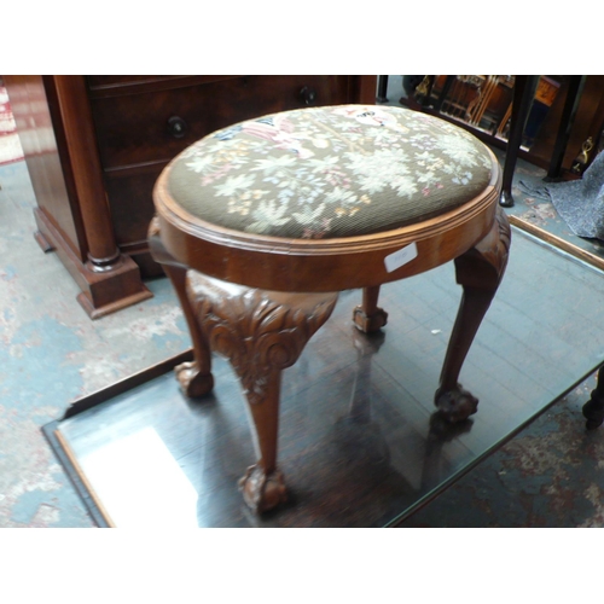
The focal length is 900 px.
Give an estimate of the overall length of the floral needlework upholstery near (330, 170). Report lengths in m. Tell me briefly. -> around 0.47 m
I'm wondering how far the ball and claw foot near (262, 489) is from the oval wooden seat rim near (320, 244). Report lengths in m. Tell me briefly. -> Looks like 0.45 m.
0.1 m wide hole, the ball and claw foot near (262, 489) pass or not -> Yes
